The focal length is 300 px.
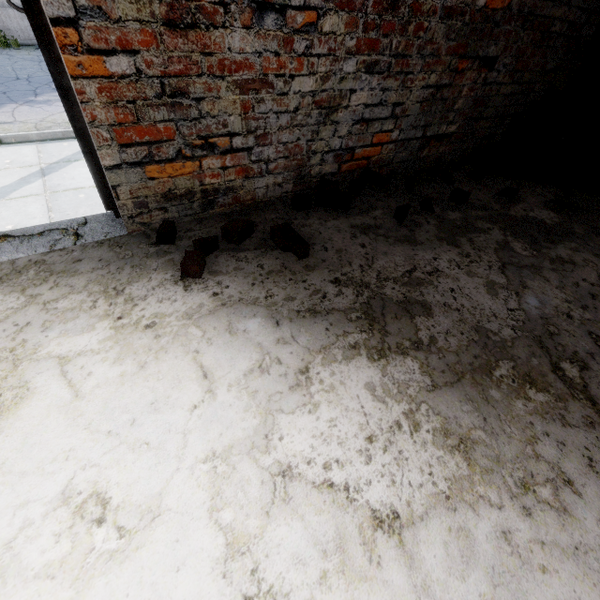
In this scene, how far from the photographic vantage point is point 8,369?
119cm

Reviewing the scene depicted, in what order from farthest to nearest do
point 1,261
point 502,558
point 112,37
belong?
point 1,261 → point 112,37 → point 502,558

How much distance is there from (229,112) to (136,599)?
208 centimetres

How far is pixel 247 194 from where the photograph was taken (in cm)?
213

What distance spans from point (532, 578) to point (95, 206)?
5189 mm

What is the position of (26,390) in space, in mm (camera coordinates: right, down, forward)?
(-1038, 344, 1140)

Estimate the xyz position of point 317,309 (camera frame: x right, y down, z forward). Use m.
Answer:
(0.09, 0.05, 1.57)

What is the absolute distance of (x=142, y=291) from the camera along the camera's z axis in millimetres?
1541

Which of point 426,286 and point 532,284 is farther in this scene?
point 532,284

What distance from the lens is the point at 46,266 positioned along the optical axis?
1592 millimetres

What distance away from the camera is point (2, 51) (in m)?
9.37

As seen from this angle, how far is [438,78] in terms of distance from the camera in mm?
2381

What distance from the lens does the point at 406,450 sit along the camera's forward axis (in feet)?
3.70

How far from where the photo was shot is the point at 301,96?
74.0 inches

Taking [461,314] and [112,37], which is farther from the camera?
[461,314]

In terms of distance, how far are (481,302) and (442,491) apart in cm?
111

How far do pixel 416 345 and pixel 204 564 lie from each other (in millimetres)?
1175

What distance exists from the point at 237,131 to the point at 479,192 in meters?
2.26

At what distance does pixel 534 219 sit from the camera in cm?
252

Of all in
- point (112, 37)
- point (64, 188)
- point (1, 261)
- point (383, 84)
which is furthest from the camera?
point (64, 188)

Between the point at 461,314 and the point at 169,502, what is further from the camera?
the point at 461,314

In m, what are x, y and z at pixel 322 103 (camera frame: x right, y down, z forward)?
(0.15, -1.30, 1.99)

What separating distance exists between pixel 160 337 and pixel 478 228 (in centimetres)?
235
